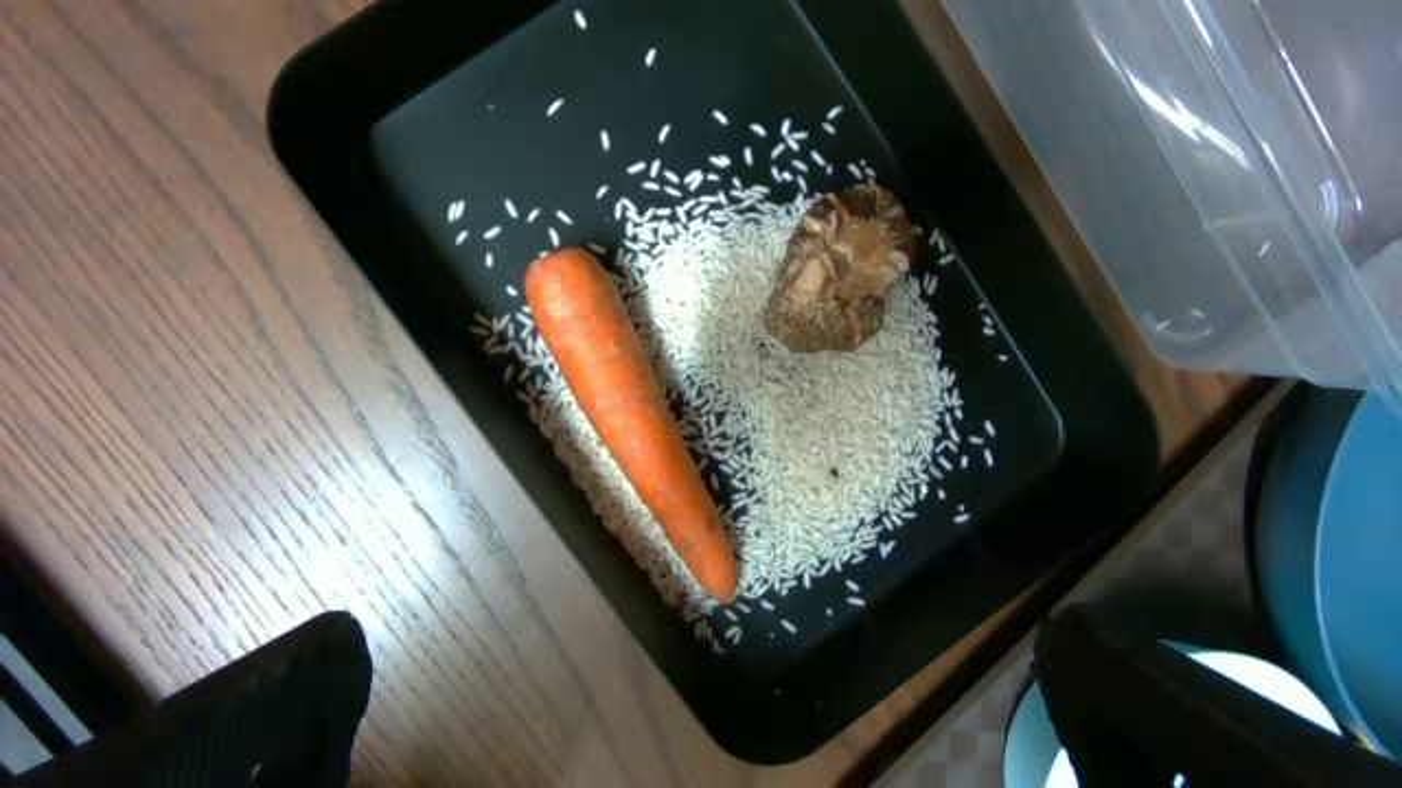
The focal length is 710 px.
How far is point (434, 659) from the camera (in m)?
0.258
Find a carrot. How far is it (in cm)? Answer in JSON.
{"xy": [577, 305], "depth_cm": 22.5}
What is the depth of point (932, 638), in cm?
25.1
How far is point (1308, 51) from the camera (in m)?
0.279
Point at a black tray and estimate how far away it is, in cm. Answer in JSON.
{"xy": [406, 130], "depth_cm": 24.5}
